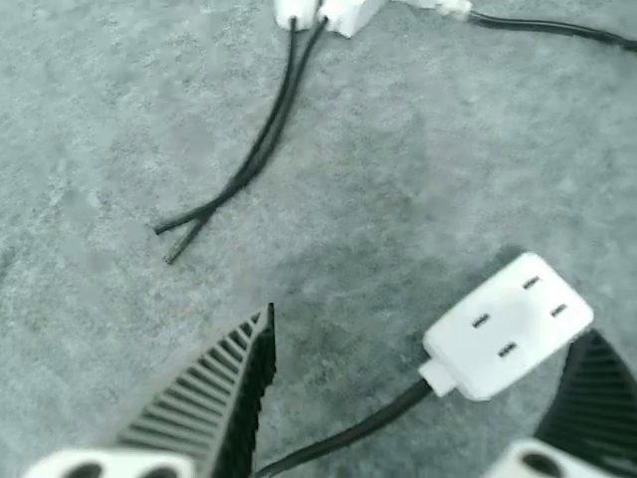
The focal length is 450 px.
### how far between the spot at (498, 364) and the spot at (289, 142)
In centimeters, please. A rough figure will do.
Roughly 13 centimeters.

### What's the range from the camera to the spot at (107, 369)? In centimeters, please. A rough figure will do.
The camera is 18 centimeters from the spot at (107, 369).

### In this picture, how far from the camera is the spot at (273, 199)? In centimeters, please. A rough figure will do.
It's 20 centimeters away.

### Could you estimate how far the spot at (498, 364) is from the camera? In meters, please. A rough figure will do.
Close to 0.15 meters.

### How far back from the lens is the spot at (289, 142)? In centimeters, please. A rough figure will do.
I'd estimate 21 centimeters.

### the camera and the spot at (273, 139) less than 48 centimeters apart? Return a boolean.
true

